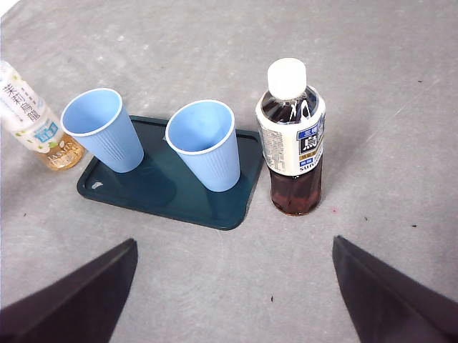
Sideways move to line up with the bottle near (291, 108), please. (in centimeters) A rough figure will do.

right by 5 cm

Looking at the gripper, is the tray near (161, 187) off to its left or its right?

left

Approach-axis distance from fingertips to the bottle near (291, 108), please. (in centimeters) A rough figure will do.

about 17 cm

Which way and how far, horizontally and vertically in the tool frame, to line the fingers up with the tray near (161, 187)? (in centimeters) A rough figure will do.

left by 11 cm, down by 12 cm

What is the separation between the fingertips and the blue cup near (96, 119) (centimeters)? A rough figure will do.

about 41 cm

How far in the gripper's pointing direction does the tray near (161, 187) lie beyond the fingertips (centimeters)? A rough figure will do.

about 32 cm

